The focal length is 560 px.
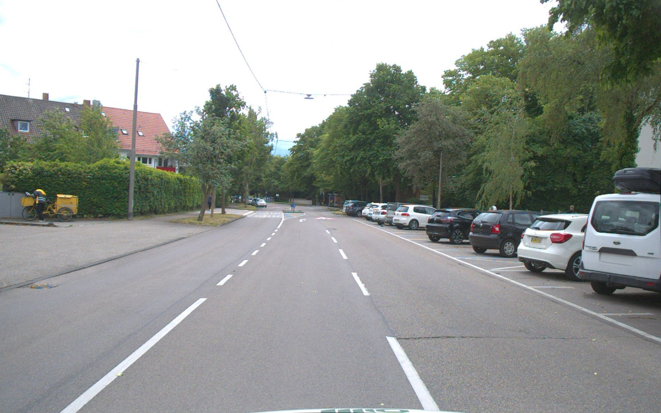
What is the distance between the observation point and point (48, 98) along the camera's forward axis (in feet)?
220

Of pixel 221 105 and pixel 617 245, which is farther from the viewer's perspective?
pixel 221 105

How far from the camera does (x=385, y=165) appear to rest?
62937mm

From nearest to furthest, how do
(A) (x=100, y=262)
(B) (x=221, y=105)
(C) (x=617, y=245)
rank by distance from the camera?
(C) (x=617, y=245) → (A) (x=100, y=262) → (B) (x=221, y=105)

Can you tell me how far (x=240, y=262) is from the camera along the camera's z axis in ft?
46.8

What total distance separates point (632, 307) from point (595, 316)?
1.32m

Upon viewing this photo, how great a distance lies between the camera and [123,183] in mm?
30074

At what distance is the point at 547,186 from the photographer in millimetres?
44245

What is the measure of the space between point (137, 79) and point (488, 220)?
2093 cm

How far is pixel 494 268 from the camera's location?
13.6 meters

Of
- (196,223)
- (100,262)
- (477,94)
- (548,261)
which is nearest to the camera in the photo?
(548,261)

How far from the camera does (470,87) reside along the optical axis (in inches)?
2054

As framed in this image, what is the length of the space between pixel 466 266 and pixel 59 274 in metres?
9.31

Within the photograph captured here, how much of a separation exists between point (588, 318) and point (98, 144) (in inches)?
1502

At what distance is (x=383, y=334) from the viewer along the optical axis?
6.62 metres

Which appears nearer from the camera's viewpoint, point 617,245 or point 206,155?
point 617,245

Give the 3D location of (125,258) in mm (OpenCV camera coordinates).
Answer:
(-5494, 1387, 14482)

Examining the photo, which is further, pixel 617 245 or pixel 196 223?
pixel 196 223

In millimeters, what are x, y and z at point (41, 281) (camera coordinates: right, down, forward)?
(-5463, 1385, 10306)

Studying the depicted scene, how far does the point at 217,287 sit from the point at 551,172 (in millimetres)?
39819

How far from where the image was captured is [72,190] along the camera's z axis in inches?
1131

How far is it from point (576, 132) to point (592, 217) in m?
36.7

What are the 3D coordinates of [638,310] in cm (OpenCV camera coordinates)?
(471, 160, 866)
